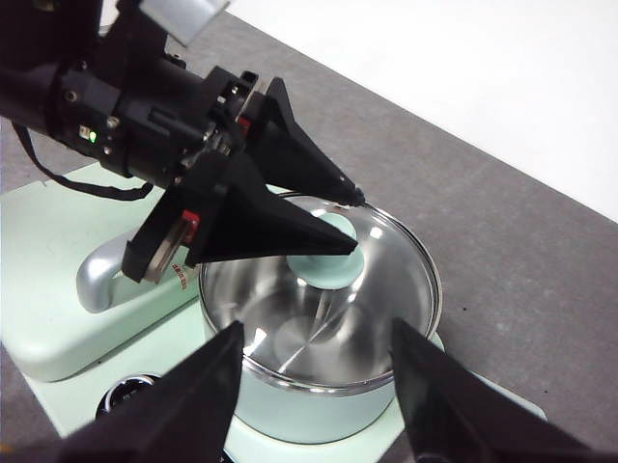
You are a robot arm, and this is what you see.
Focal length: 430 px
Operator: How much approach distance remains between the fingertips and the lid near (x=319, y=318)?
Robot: Around 19.5 centimeters to go.
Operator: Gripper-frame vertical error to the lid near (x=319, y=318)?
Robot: You'd move 12.0 centimeters down.
